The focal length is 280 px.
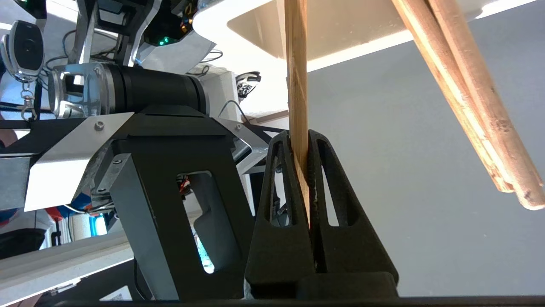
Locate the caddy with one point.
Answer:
(349, 26)

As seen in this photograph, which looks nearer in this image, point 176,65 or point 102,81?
point 102,81

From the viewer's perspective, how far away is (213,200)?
1.373 ft

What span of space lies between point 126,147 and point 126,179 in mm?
51

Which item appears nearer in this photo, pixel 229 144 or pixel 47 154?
pixel 47 154

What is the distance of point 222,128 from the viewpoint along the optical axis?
465 mm

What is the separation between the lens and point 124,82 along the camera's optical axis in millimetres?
409

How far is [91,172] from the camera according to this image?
1.200ft

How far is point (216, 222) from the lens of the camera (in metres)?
0.418

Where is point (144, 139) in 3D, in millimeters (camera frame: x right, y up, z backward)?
(-171, 26, -373)

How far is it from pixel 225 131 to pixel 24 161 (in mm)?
259

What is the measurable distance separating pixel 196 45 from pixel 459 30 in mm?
737

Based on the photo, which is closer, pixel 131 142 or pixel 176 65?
pixel 131 142

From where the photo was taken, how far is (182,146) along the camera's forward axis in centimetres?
40.4

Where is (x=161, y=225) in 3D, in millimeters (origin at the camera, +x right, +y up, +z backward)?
(-135, -82, -341)

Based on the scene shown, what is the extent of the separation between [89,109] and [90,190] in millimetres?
138

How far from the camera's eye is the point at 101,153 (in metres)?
0.351

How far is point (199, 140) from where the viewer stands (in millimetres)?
428
